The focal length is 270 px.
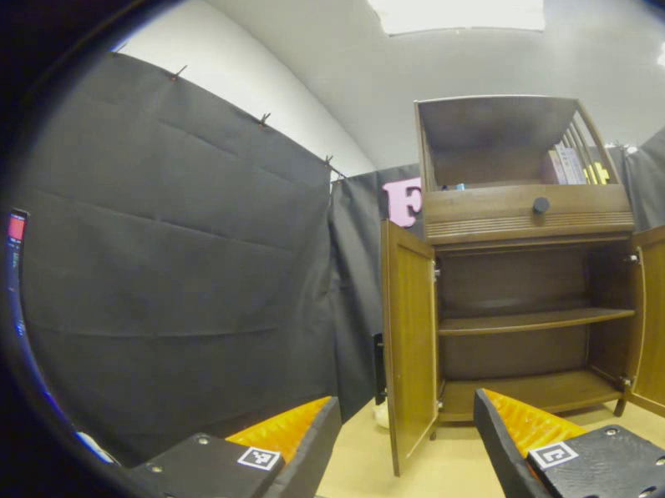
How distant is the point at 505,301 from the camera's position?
2.857 feet

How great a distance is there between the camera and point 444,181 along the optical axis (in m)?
1.135

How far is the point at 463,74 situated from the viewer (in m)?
2.000

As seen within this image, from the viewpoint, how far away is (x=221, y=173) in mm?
1171

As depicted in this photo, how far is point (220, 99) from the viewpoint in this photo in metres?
1.183

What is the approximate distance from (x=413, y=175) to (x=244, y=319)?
1.467 metres

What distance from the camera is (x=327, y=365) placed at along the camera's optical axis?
1.428 m

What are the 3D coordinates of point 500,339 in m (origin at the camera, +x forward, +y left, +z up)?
(0.852, -0.648, -0.412)

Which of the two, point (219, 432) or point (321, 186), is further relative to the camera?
point (321, 186)

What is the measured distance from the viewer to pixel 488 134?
931mm

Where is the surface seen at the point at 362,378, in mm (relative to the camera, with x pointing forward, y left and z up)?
(1441, -146, -886)

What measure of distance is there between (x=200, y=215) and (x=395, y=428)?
42.55 inches

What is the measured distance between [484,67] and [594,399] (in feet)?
10.229

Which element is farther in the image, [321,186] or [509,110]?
[321,186]

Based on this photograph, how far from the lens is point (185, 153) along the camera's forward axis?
3.280 ft

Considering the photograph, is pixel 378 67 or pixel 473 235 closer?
pixel 473 235

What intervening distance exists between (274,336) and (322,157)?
5.553 feet
